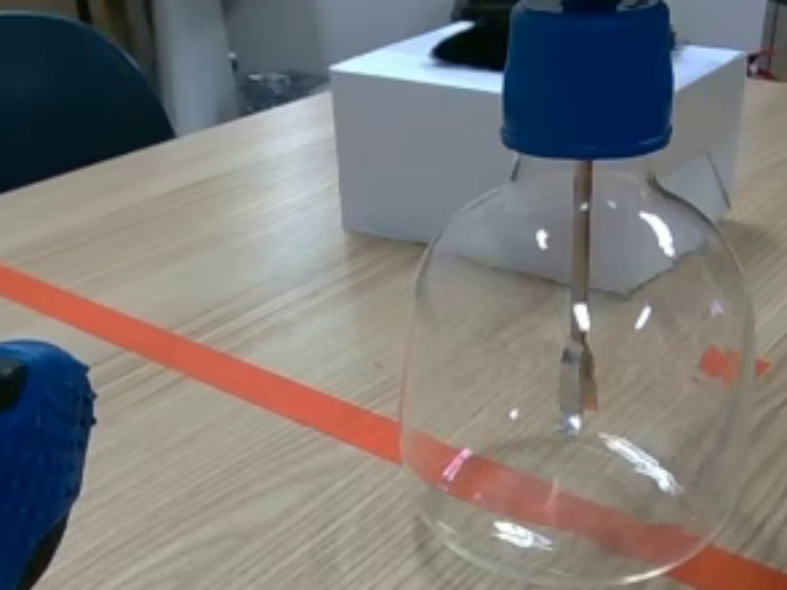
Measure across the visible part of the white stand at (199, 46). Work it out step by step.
True size ≈ 16.2 cm
Edges: (158, 53), (227, 43)
Size in pixels = √((227 - 158)² + (53 - 43)²) = 70 px
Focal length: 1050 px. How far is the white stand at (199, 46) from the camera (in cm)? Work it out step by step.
Depth = focal length × true size / size in pixels = 1050 × 16.2 / 70 = 243.0 cm
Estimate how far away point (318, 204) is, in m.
0.54
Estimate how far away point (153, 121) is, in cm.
67.0
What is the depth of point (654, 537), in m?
0.27
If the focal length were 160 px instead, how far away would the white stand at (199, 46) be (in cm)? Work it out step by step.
Depth = focal length × true size / size in pixels = 160 × 16.2 / 70 = 37.0 cm
